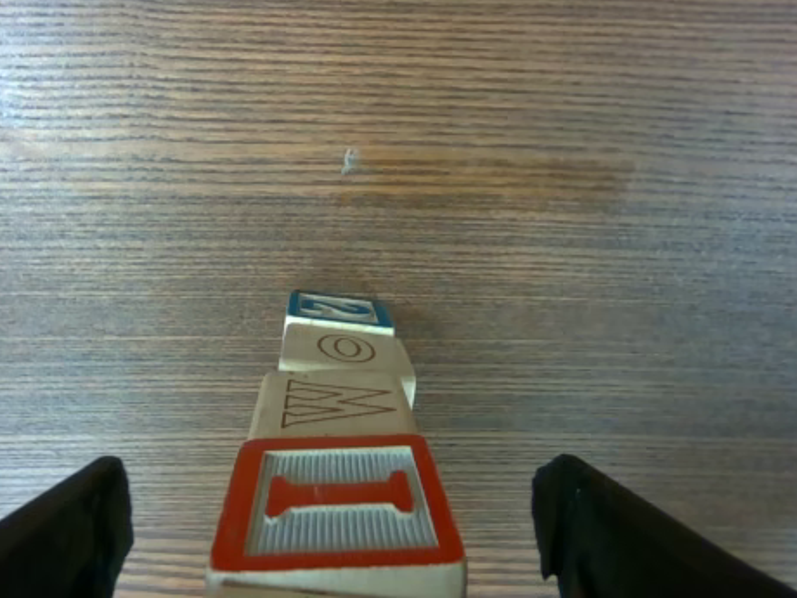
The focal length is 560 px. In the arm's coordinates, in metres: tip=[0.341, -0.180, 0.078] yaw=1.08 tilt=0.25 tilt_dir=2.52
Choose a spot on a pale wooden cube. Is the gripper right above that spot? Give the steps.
Pale wooden cube: at (319, 347)
Where the gripper would land: (331, 336)
Offset right in the picture ≈ -0.004 m
Offset up in the picture ≈ 0.009 m
Picture right, in the arm's axes = (cos(yaw), sin(yaw)) = (cos(1.08), sin(1.08)) = (0.471, 0.882)
Picture up, in the arm's axes = (-sin(yaw), cos(yaw)) = (-0.882, 0.471)
Move = offset right * picture right + offset up * picture up = -0.004 * (0.471, 0.882) + 0.009 * (-0.882, 0.471) = (-0.010, 0.001) m
Target = tip + move = (0.341, -0.180) + (-0.010, 0.001) = (0.331, -0.179) m
Distance to move = sqrt((-0.010)^2 + 0.001^2) = 0.010 m
Lined up (within 0.02 m)? 0.010 < 0.02, so yes
